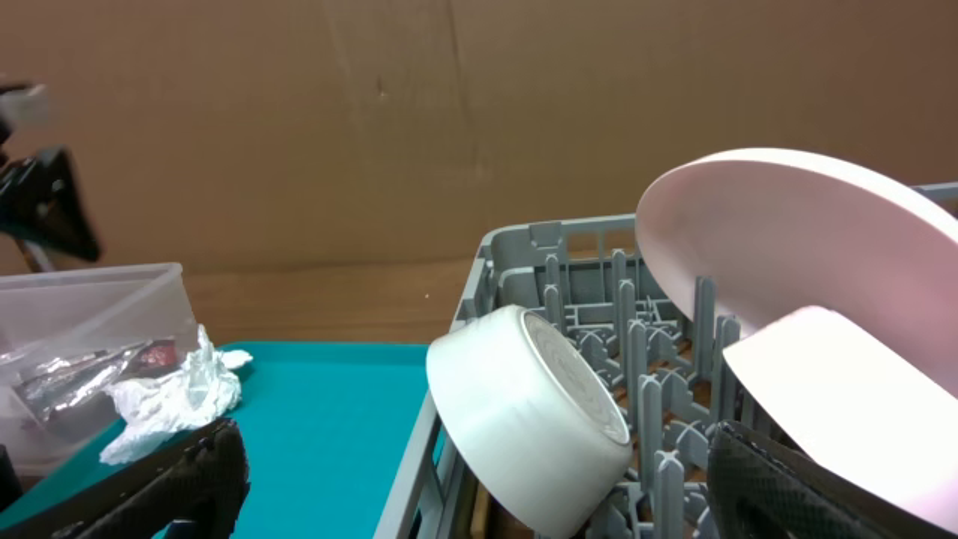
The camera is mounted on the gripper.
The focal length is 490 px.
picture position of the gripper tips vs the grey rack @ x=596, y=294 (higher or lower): Lower.
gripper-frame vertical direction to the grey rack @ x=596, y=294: Down.
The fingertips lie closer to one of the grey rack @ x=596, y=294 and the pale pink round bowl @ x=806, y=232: the pale pink round bowl.
